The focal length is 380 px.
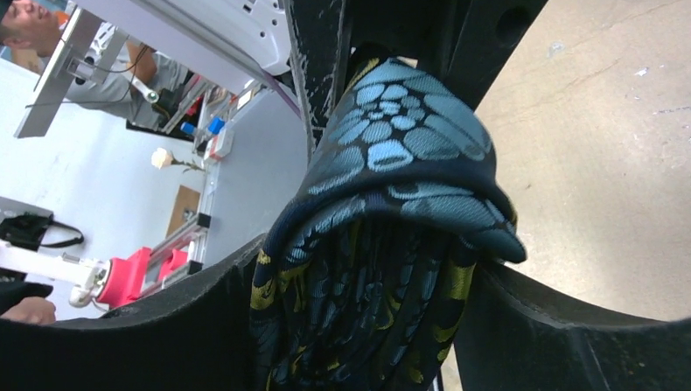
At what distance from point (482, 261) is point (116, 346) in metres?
0.085

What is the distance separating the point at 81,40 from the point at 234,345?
123.8 centimetres

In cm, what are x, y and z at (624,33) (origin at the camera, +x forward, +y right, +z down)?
(30.9, 23.6, -13.7)

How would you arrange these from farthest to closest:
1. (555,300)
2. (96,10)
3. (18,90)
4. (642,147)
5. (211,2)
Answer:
(18,90) > (96,10) > (211,2) > (642,147) > (555,300)

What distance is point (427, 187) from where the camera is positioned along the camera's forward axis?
0.083 metres

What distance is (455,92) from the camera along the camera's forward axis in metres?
0.104

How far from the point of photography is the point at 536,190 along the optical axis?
0.320m

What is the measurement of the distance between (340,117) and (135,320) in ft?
0.208

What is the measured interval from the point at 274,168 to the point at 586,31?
517 millimetres

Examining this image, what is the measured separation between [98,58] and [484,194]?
127.2 cm

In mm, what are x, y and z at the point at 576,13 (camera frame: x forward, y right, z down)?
(350, 220, -173)

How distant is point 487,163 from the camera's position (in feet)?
0.295

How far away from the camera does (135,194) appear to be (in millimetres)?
2448

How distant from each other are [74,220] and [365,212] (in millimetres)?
2674

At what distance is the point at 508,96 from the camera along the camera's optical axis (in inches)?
14.74

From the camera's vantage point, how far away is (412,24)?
0.108 metres

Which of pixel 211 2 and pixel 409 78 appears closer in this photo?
pixel 409 78

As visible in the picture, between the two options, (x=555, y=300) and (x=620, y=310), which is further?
(x=620, y=310)

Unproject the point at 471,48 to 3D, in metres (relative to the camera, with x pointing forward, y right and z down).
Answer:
(0.097, 0.032, -0.038)

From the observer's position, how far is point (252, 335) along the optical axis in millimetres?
106

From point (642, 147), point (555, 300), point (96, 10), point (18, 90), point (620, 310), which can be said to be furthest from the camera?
point (18, 90)

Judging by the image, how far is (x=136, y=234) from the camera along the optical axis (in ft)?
7.900

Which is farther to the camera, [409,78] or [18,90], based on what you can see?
[18,90]
